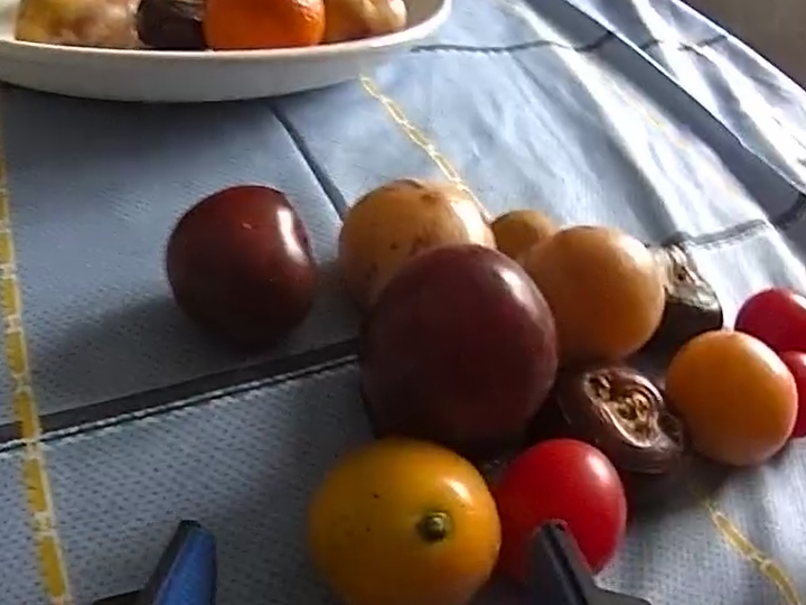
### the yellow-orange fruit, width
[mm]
roughly 35 mm

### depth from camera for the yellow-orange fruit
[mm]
roughly 115 mm

